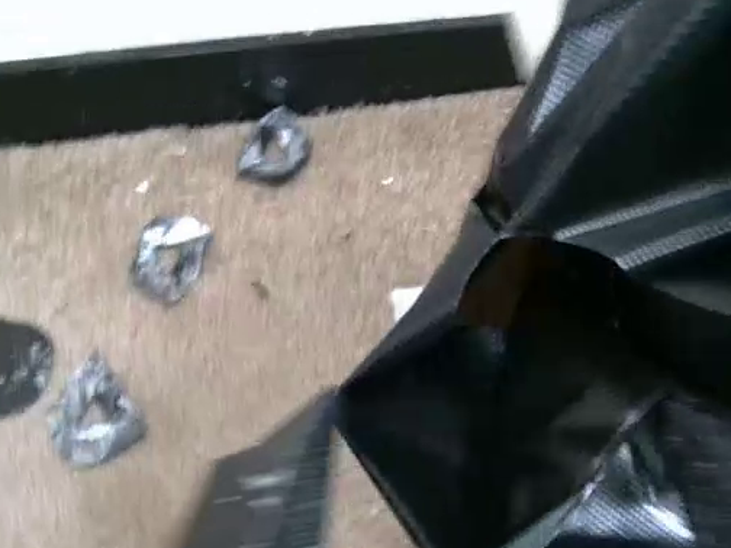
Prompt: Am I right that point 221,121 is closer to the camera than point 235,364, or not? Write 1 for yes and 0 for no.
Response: 0

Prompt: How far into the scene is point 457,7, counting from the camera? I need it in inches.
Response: 22.9 inches

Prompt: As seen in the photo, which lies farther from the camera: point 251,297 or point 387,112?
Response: point 387,112

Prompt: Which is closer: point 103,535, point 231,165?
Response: point 103,535

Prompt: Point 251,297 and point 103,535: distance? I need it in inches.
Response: 6.0 inches

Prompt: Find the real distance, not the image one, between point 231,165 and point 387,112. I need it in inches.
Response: 5.2 inches

